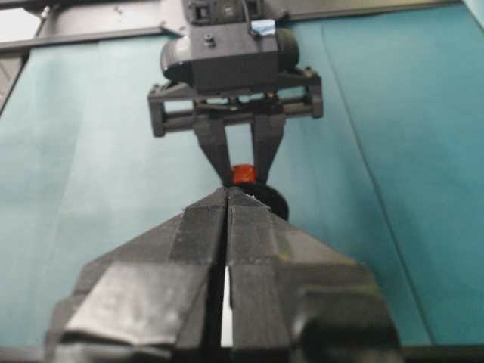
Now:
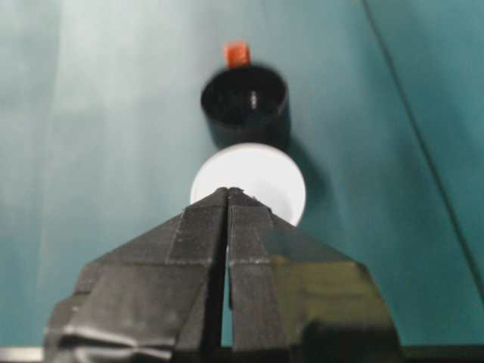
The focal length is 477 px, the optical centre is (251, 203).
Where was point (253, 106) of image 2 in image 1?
hidden
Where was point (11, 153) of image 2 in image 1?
[12, 251]
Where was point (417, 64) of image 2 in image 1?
[404, 203]
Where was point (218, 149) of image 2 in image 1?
hidden
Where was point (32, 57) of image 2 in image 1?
[47, 163]
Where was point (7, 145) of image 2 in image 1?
[9, 242]
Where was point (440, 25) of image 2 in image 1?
[425, 170]
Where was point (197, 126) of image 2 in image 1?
hidden
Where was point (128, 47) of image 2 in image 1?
[139, 163]
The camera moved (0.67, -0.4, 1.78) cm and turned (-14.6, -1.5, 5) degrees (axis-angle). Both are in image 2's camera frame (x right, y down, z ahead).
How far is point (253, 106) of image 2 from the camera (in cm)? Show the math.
Same point in image 1: hidden, so can't triangulate
Depth ≈ 42.3 cm
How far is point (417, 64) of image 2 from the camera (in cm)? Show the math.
Same point in image 1: (404, 203)
Lens distortion: small
Corrected for the turn = (404, 203) rotated by (14.6, 1.5, -5) degrees = (418, 64)
Parallax in x = 418 - 417 = 1 px, too small to triangulate
Depth ≈ 45.2 cm
